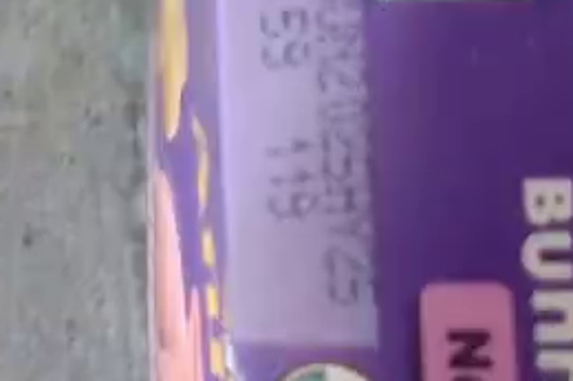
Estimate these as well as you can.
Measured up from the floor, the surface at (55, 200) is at 0 mm.
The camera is 439 mm above the floor.
